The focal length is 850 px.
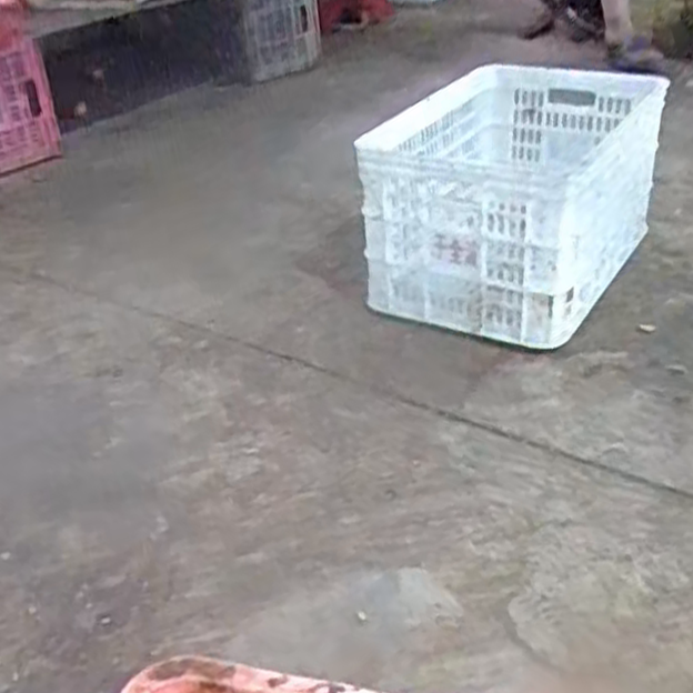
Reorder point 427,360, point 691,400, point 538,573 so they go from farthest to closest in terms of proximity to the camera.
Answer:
point 427,360, point 691,400, point 538,573

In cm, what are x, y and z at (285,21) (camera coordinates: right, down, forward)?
(-17.5, -94.0, 245.3)

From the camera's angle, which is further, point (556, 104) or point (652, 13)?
point (652, 13)

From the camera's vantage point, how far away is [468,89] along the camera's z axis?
1.525 meters

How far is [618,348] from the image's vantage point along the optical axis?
125.0 cm

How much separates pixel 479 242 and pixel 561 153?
1.530ft

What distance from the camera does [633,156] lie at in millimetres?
1317

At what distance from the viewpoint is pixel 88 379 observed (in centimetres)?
131.1

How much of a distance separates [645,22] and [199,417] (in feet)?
6.374

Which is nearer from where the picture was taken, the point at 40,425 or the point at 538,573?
the point at 538,573

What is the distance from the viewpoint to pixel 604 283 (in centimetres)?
137.6

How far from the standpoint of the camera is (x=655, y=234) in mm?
1554

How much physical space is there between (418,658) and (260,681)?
37.7cm

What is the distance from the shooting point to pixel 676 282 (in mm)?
1424

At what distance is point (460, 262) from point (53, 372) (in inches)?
25.56

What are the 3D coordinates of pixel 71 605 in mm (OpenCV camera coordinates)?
(-302, 284, 934)

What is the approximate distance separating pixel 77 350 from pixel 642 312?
2.980 ft

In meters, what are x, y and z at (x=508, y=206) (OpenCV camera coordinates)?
(0.223, -0.194, 1.179)

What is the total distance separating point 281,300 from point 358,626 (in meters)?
0.671

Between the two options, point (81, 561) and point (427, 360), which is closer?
point (81, 561)

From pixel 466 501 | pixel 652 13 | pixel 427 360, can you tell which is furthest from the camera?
pixel 652 13

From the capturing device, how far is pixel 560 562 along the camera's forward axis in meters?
0.941

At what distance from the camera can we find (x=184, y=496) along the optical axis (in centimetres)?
107.4
